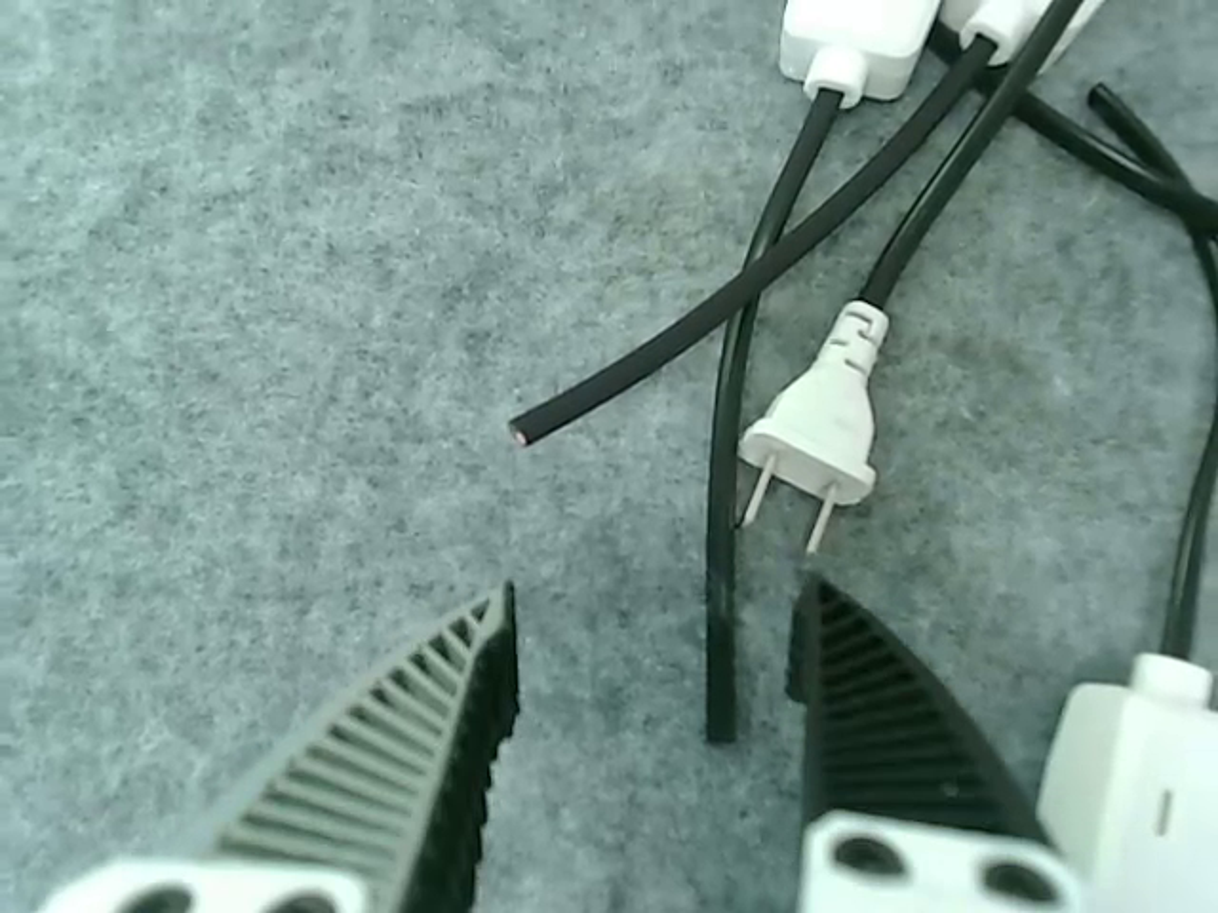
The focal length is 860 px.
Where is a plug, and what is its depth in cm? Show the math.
Location: (813, 436)
Edge pixels: (782, 394), (866, 460)
Size in the image = √((866 - 782)² + (460 - 394)²) = 107 px
Real size ≈ 1.7 cm
Depth = focal length × real size / size in the image = 860 × 1.7 / 107 = 13.7 cm
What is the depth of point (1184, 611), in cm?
14.6
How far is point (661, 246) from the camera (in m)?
0.15
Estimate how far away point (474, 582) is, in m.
0.14
